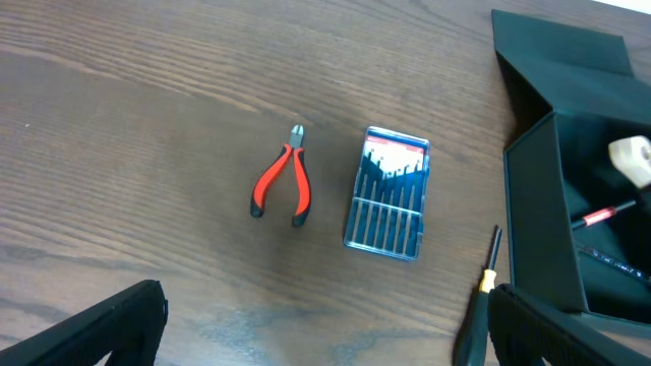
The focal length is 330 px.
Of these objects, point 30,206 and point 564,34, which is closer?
point 30,206

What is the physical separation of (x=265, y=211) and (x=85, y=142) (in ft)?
0.642

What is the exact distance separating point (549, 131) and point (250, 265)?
0.308m

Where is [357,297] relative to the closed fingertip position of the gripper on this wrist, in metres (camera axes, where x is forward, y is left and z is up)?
(0.203, -0.028, -0.069)

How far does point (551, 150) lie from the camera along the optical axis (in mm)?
306

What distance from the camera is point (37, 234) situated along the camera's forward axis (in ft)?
0.951

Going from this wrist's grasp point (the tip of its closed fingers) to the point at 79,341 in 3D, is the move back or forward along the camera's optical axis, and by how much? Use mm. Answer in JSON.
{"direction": "back", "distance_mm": 32}

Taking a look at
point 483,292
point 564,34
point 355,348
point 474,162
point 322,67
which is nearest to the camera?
point 355,348

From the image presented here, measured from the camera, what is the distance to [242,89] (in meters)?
0.374

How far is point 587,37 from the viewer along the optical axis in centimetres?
46.8

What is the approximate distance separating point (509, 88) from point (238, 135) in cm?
33.9

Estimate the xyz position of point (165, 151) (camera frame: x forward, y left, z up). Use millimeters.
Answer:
(334, 164, 32)

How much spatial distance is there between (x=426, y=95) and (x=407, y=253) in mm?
199

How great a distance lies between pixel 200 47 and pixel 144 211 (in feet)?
0.683

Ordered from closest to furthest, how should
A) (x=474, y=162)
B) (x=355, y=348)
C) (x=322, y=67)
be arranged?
(x=355, y=348)
(x=474, y=162)
(x=322, y=67)

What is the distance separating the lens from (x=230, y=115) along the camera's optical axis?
1.176 ft

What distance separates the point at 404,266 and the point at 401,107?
18.4 cm

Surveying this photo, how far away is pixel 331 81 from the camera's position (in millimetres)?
391

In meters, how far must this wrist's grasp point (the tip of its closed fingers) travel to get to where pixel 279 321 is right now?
0.210

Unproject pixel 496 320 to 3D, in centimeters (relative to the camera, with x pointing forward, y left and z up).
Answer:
(9.1, -4.7, -3.8)

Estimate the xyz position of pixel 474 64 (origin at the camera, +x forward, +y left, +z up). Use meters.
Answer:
(0.427, -0.191, 0.155)

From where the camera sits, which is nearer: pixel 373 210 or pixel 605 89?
pixel 373 210

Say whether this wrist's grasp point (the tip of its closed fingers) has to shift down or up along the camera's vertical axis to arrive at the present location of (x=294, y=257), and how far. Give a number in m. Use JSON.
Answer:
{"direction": "down", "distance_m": 0.035}

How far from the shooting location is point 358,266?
0.309 metres

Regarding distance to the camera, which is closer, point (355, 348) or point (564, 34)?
point (355, 348)

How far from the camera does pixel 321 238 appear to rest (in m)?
0.316

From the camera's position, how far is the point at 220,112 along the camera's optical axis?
0.359m
